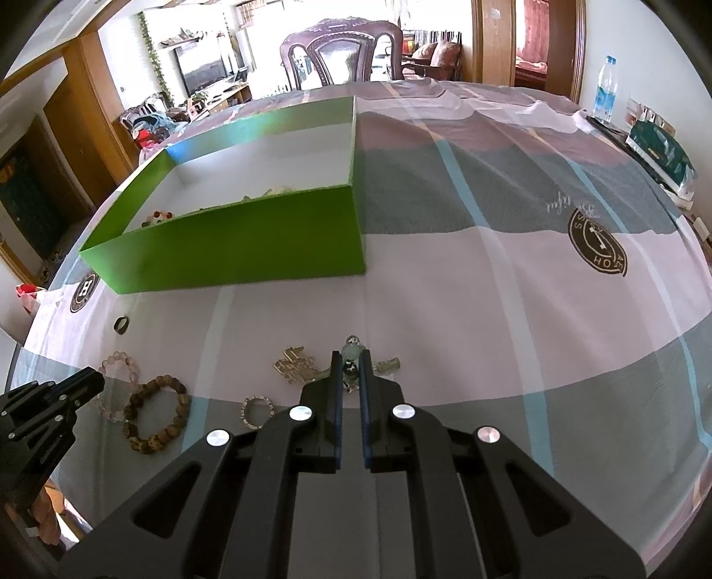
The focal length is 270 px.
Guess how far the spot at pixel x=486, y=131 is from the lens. I'd say 12 inches.
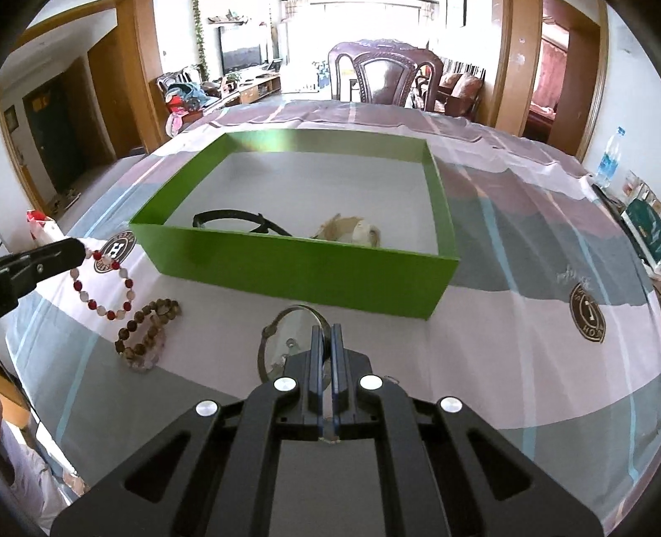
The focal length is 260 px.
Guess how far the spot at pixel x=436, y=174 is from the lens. I'd say 8 inches.
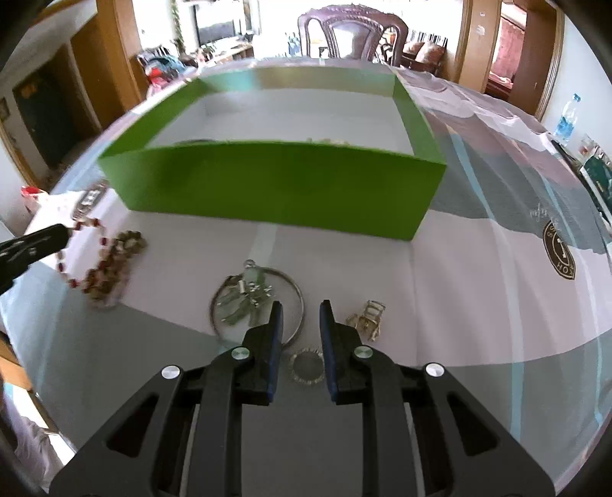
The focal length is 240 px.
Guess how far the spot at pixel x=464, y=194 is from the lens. I'd say 8 inches.
